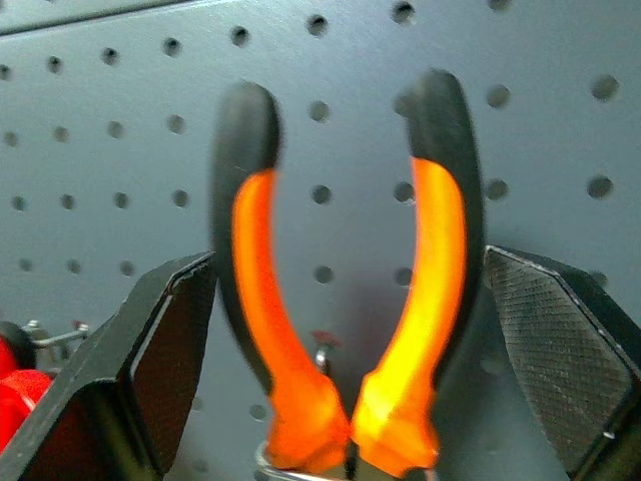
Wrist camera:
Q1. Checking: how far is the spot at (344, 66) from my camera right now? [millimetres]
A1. 138 millimetres

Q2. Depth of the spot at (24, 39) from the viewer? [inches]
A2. 6.8 inches

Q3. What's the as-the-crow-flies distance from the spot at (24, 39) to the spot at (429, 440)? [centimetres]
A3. 22.3 centimetres

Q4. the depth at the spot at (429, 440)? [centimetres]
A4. 9.5 centimetres

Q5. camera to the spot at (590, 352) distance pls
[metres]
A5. 0.063 metres

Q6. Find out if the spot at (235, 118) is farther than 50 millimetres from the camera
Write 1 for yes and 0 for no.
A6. 1

